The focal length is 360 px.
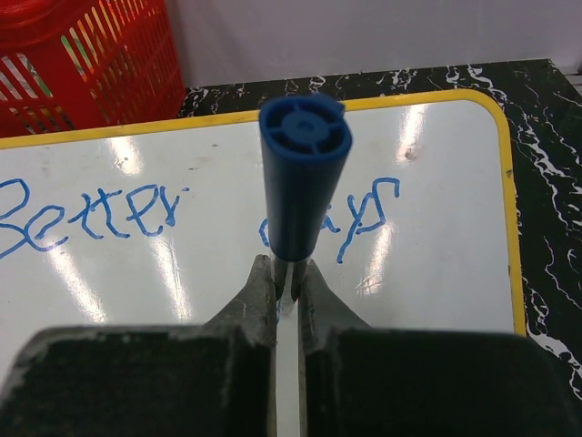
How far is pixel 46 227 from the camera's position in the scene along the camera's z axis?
201 mm

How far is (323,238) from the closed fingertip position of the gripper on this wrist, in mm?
52

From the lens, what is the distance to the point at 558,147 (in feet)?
1.452

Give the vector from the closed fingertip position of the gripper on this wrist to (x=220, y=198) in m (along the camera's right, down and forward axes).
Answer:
(-0.039, -0.033, 0.048)

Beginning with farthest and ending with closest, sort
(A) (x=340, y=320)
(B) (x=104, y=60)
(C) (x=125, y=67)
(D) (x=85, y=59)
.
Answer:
(C) (x=125, y=67) → (B) (x=104, y=60) → (D) (x=85, y=59) → (A) (x=340, y=320)

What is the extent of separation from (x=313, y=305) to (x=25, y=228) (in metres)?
0.192

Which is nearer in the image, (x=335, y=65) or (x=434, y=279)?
(x=434, y=279)

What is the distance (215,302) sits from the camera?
0.644ft

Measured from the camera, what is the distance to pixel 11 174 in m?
0.200

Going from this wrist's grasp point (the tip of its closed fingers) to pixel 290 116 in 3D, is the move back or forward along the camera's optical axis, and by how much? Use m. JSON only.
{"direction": "back", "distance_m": 0.099}

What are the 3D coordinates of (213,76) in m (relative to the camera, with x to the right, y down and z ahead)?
(-0.143, -0.255, 0.623)

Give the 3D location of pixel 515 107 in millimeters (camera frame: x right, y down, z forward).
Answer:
(314, -163, 501)

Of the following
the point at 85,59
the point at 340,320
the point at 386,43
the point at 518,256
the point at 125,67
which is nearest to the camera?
the point at 340,320

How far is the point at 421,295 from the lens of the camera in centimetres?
19.2

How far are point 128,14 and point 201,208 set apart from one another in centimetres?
34.2

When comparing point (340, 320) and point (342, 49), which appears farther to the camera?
point (342, 49)

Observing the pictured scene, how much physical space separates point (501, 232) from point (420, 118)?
75 mm

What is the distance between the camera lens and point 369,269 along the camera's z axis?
0.637 feet

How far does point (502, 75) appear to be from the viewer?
55.6cm

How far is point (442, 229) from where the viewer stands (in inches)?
7.52

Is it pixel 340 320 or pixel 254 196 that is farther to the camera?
pixel 254 196

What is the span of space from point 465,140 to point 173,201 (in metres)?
0.163

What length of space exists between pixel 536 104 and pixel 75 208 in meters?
0.581

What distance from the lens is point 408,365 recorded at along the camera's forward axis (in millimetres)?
32

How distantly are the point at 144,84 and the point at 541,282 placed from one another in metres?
0.499

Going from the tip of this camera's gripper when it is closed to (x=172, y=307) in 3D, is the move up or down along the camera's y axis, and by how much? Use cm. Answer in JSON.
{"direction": "down", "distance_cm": 2.8}

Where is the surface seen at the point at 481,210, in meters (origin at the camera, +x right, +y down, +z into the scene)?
(0.100, -0.006, 0.190)
